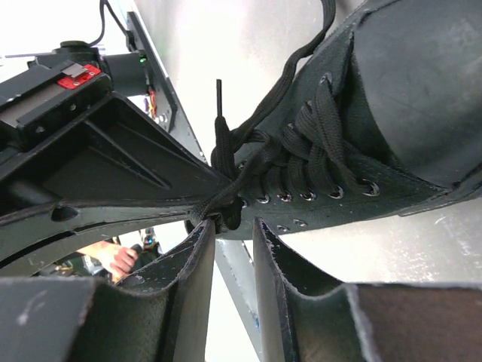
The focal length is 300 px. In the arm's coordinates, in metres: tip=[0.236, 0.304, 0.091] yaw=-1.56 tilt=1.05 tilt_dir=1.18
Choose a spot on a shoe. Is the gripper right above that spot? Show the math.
Shoe: at (372, 135)
Spot straight below the gripper: (278, 206)
Gap right in the image ~ 0.043 m
Gap up in the image ~ 0.056 m
Image right, in the arm's axes = (cos(yaw), sin(yaw)) = (cos(-1.56), sin(-1.56)) = (0.011, -1.000)
Image up, in the arm's axes = (-sin(yaw), cos(yaw)) = (1.000, 0.011)
Move = gap right * image right + gap up * image up = 0.043 * (0.011, -1.000) + 0.056 * (1.000, 0.011) = (0.056, -0.042) m
New position = tip + move = (0.236, 0.304) + (0.056, -0.042) = (0.292, 0.262) m
Distance to move = sqrt(0.056**2 + (-0.042)**2) = 0.070 m
Lined up (within 0.02 m)? 0.070 >= 0.02, so no
